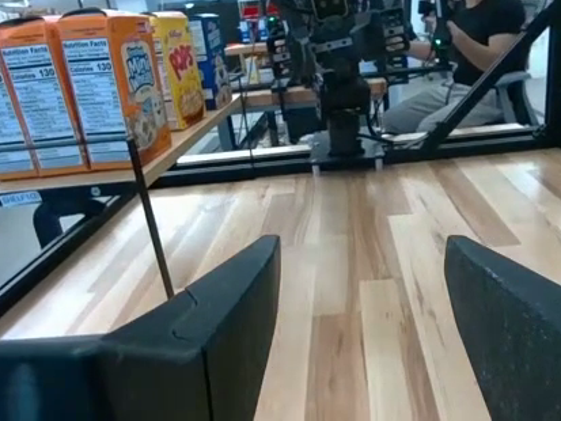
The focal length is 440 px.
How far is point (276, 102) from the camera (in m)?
1.805
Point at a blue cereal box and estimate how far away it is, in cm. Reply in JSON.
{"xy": [209, 45], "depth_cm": 58.6}
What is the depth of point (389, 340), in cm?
35.3
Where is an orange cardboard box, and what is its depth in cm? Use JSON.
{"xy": [29, 34], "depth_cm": 32.4}
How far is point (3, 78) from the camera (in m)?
0.335
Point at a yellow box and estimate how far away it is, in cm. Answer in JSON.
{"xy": [173, 40], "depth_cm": 48.2}
